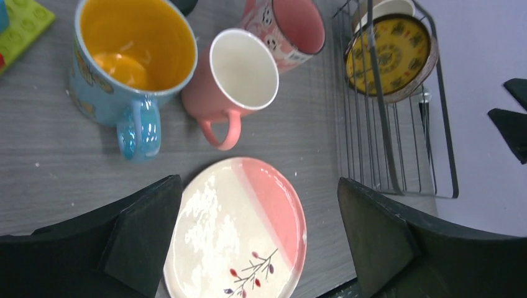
What are the components, in centimeters, of the vector that starts at the fingertips and ends at the pink mug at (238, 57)? Use camera axes x right, y down, z forward. -> [-2.3, -11.9, 14.3]
